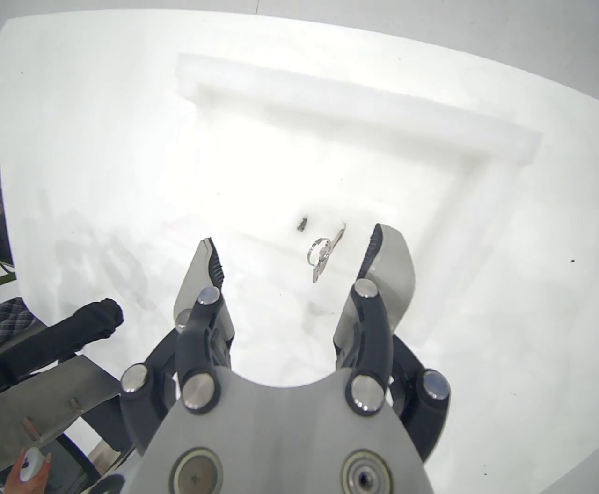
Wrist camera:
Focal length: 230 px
Guess how far point (66, 51) is from the lens.
a. 26.1 cm
b. 54.7 cm

a

How long would a straight line from point (125, 145) to point (467, 341) be?
a. 23.9 cm
b. 43.2 cm
c. 78.2 cm

b

What's the range from the camera to point (467, 341)?
a. 20.0 cm
b. 10.1 cm
c. 5.2 cm
d. 2.6 cm

a

What is the range offset of point (84, 428) behind point (395, 217)?
a. 92.4 cm
b. 37.6 cm
c. 24.0 cm
d. 58.9 cm

a

camera to point (185, 309) distance pls
a. 18.7 cm
b. 9.3 cm

b

